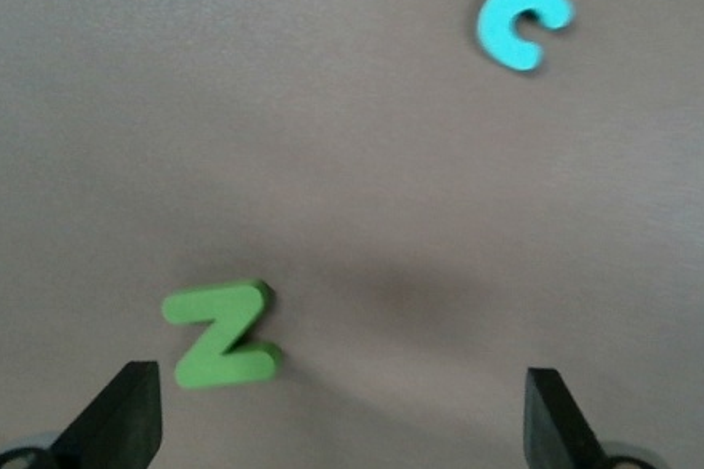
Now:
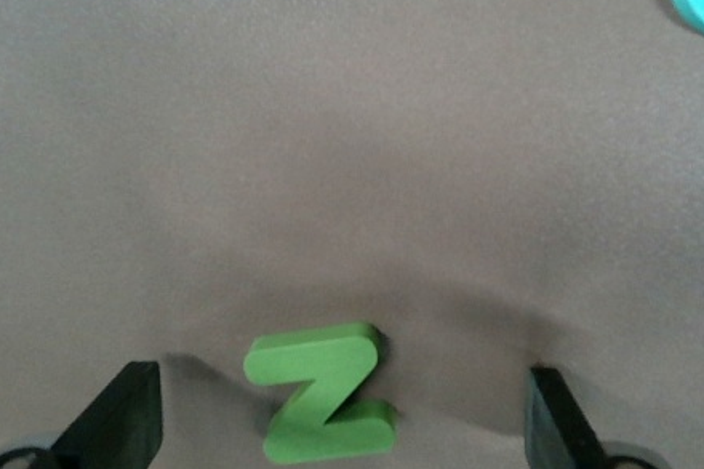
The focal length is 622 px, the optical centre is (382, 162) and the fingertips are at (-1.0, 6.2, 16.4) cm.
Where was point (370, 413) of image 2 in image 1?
[259, 349]
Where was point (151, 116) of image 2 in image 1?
[103, 117]
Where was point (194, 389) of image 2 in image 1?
[125, 328]
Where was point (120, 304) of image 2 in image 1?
[73, 261]
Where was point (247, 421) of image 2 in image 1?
[162, 351]
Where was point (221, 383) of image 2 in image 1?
[145, 321]
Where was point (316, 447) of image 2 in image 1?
[215, 374]
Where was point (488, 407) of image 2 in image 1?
[351, 348]
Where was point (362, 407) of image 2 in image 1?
[253, 345]
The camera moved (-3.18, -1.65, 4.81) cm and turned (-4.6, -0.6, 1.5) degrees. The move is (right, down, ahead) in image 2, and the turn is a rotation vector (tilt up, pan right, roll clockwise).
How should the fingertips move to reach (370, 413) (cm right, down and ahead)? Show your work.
In image 1: (259, 349)
Lens distortion: small
Corrected for the turn = (259, 349) rotated by (4.6, 0.6, -1.5) degrees = (272, 298)
Shift in y = 298 − 413 = -115 px
Pixels from centre = 298 − 162 = 136 px
Depth = (focal length × move down − pixels from centre × move ahead) ÷ shift = (622 × (-1.65) − 136 × 4.81) ÷ (-115) = (-1026.3 − 654.16) ÷ (-115) = -1680.46 ÷ (-115) = 14.6 cm
Right of the camera = (x − centre x) × depth ÷ focal length = (370 − 382) × 14.6 ÷ 622 = -0.3 cm
Down from the camera = (y − centre y) × depth ÷ focal length = (413 − 162) × 14.6 ÷ 622 = 5.9 cm
From the fingertips = (right, down, depth) − fingertips = (-0.3, 5.9, 14.6) − (-1.0, 6.2, 16.4) = (0.7, -0.3, -1.8) cm
Would the fingertips close on that exact spot? yes
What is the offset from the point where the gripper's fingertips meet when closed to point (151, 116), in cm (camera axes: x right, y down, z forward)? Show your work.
In image 1: (103, 117)
Lens distortion: small
Corrected for the turn = (103, 117) rotated by (4.6, 0.6, -1.5) degrees = (107, 74)
Shift in x = 107 − 151 = -44 px
Pixels from centre = 107 − 382 = -275 px
Depth = (focal length × move right − pixels from centre × move ahead) ÷ shift = (622 × (-3.18) − (-275) × 4.81) ÷ (-44) = (-1977.96 − (-1322.75)) ÷ (-44) = -655.21 ÷ (-44) = 14.9 cm
Right of the camera = (x − centre x) × depth ÷ focal length = (151 − 382) × 14.9 ÷ 622 = -5.5 cm
Down from the camera = (y − centre y) × depth ÷ focal length = (116 − 162) × 14.9 ÷ 622 = -1.1 cm
From the fingertips = (right, down, depth) − fingertips = (-5.5, -1.1, 14.9) − (-1.0, 6.2, 16.4) = (-4.5, -7.3, -1.5) cm
Would the fingertips close on that exact spot? no
